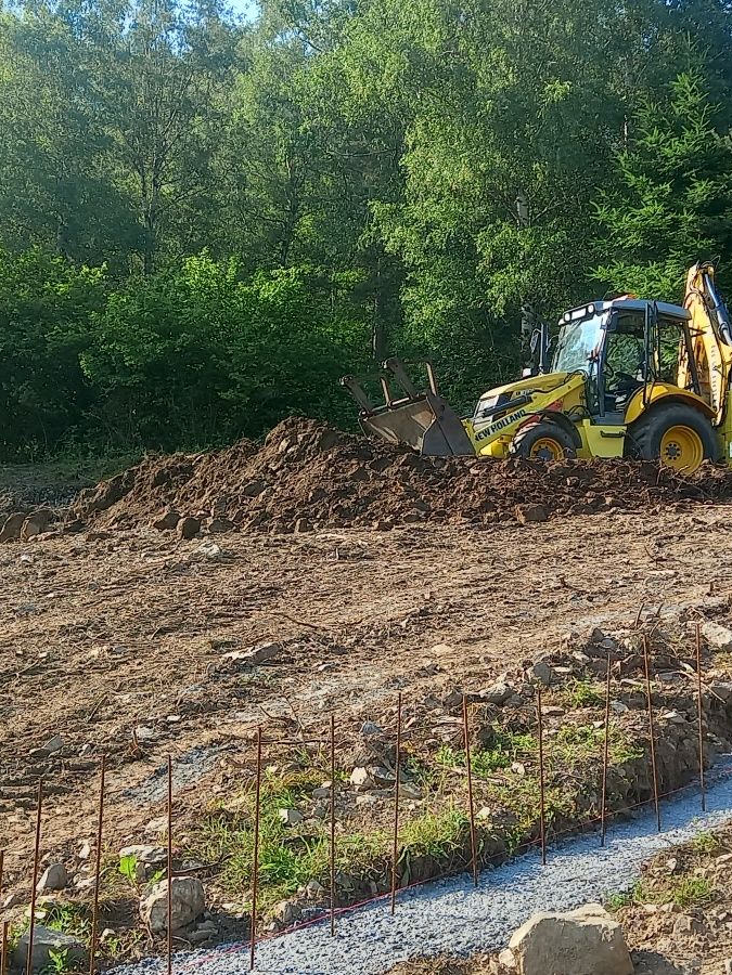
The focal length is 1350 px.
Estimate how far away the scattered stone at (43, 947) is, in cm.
402.7
